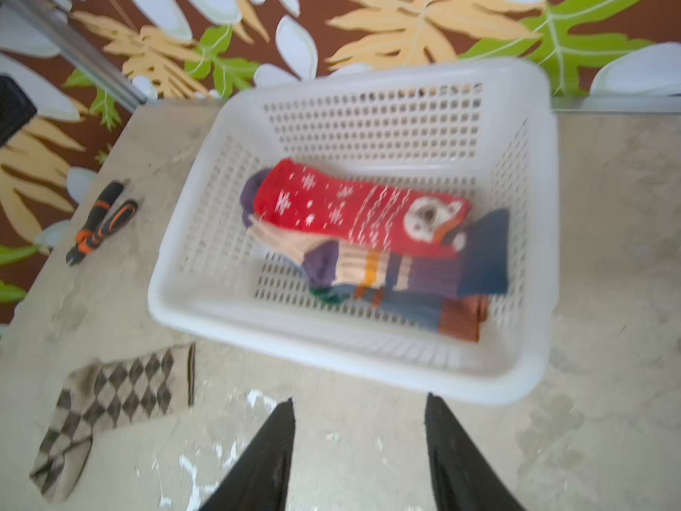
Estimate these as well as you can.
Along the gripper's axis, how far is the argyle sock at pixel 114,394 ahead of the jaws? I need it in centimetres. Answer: 19.8
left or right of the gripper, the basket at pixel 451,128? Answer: right
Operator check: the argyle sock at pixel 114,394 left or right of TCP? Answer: left
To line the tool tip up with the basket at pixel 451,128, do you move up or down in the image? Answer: up
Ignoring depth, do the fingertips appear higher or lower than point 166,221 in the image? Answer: lower
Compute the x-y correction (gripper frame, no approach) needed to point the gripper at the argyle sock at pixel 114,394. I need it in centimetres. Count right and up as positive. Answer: -32.6, -23.8
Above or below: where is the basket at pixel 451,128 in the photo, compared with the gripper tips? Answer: above
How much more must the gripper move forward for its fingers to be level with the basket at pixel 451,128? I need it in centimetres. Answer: 27.8
